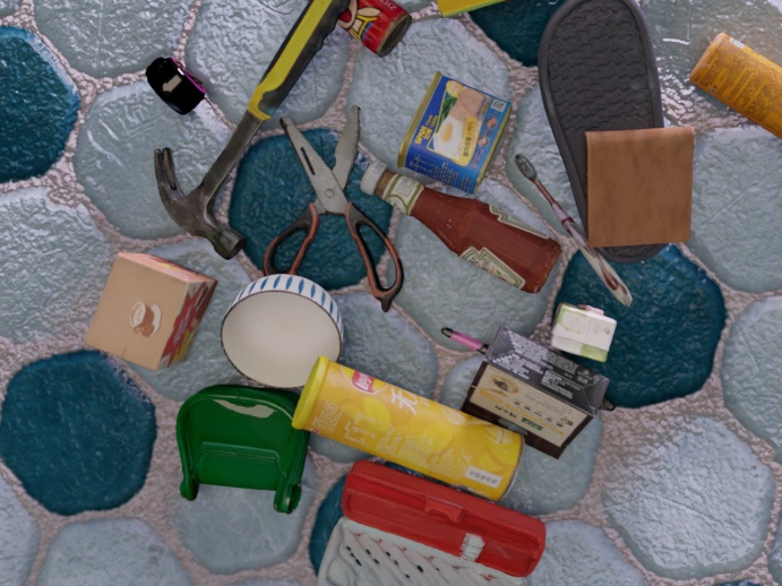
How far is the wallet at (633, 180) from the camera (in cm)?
97.8
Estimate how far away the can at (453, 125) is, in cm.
101.5
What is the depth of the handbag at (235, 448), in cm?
102.1
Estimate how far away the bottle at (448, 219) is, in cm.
102.0
